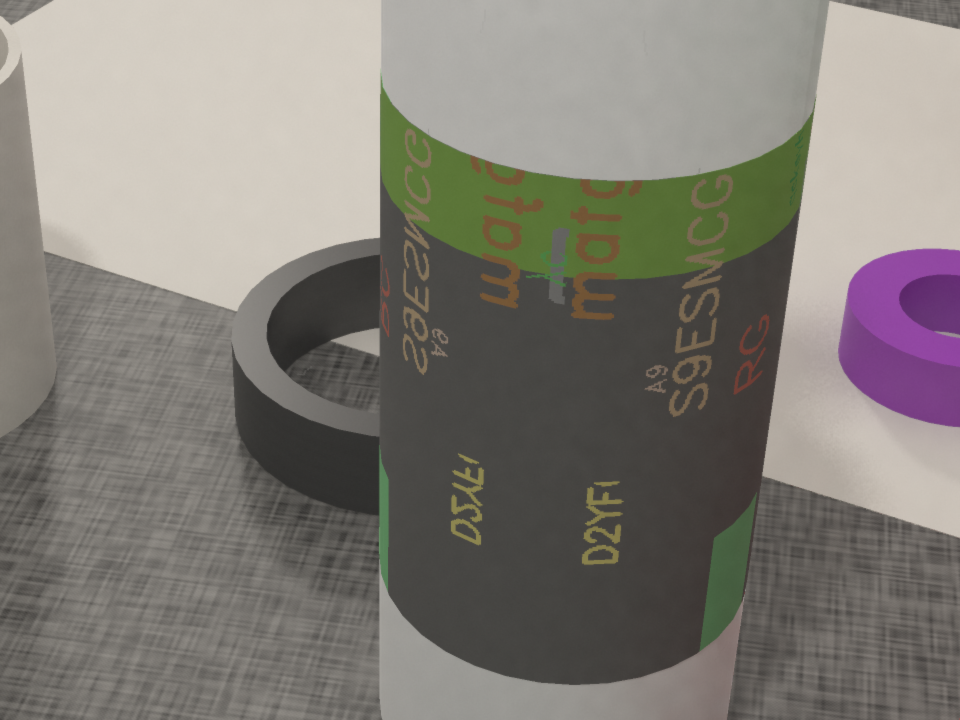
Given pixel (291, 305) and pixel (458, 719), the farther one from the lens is pixel (291, 305).
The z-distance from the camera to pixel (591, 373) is 13.0in.
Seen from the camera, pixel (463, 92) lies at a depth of 12.2in.
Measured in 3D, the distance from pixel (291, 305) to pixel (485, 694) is 6.6in.
